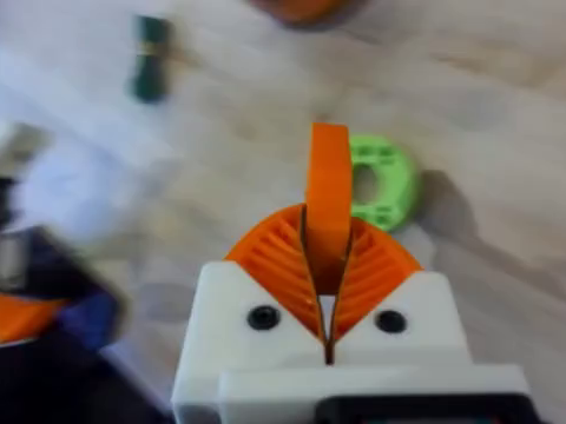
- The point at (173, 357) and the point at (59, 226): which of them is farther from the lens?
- The point at (59, 226)
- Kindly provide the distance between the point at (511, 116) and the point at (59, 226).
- 558 mm
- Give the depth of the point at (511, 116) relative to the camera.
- 329 mm
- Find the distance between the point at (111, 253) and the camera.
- 547 mm
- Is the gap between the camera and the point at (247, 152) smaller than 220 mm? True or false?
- False
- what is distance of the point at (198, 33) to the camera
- 505 mm
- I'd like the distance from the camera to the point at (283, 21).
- 448 mm
